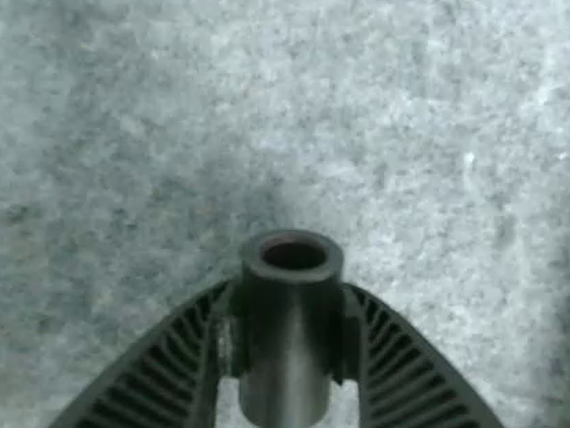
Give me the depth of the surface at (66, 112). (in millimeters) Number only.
153

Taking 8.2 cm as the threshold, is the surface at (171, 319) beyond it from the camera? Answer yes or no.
yes

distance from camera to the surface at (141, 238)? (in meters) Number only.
0.148

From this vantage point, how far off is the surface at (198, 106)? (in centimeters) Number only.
15.0

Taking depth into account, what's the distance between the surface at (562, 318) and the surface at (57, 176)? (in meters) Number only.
0.121

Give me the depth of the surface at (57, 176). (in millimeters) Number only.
152

